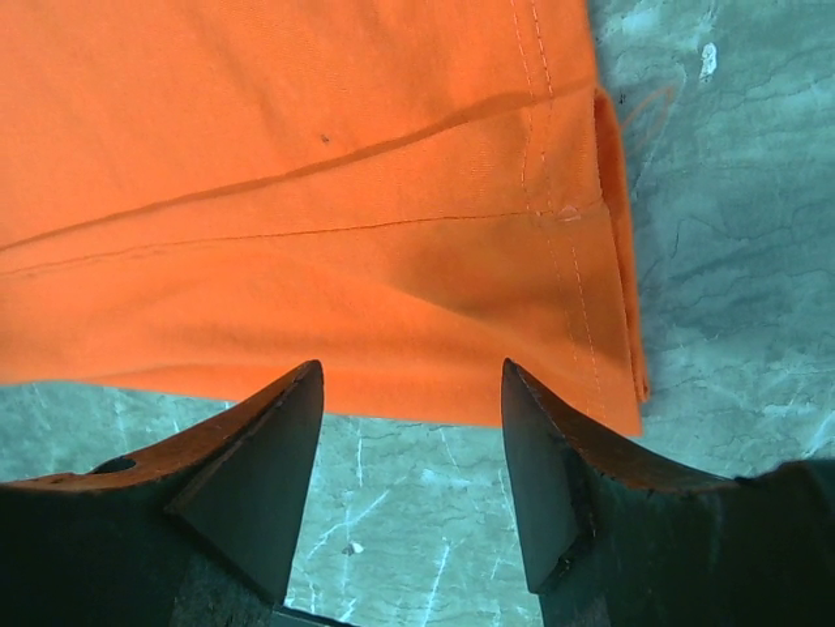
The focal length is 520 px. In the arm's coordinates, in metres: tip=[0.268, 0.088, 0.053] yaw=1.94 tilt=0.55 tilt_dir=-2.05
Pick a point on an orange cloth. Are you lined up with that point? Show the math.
Orange cloth: at (375, 188)
Spot straight below the gripper: (458, 311)
Offset right in the picture ≈ -0.026 m
Offset up in the picture ≈ 0.043 m
Picture right, in the arm's axes = (cos(yaw), sin(yaw)) = (cos(1.94), sin(1.94)) = (-0.361, 0.933)
Picture up, in the arm's axes = (-sin(yaw), cos(yaw)) = (-0.933, -0.361)
Move = offset right × picture right + offset up × picture up = -0.026 × (-0.361, 0.933) + 0.043 × (-0.933, -0.361) = (-0.031, -0.040) m
Goal = tip + move = (0.268, 0.088) + (-0.031, -0.040) = (0.237, 0.048) m
Distance to move = √((-0.031)² + (-0.040)²) = 0.051 m
Lined up (within 0.02 m)? 0.051 ≥ 0.02, so no
